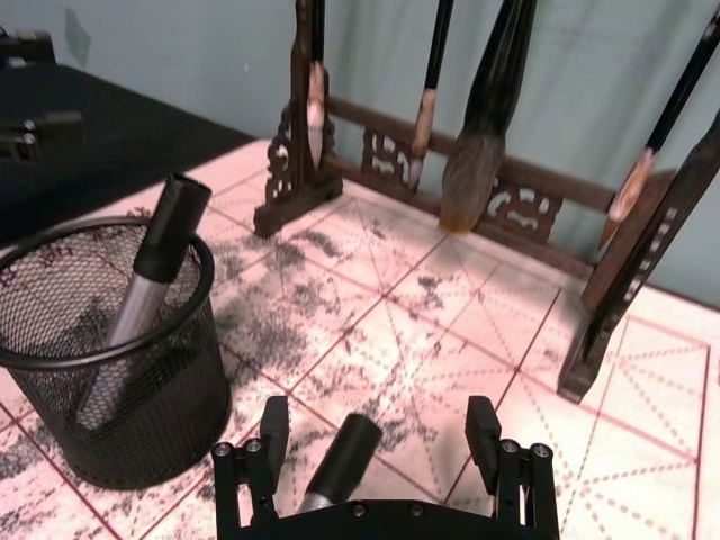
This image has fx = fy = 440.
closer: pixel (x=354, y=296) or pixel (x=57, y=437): pixel (x=57, y=437)
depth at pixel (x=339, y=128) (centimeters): 43.3
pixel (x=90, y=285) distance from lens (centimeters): 22.3
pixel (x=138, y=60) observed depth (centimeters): 57.0
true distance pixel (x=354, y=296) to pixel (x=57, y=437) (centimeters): 18.6
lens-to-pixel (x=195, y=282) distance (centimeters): 19.2
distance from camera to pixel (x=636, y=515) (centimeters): 20.7
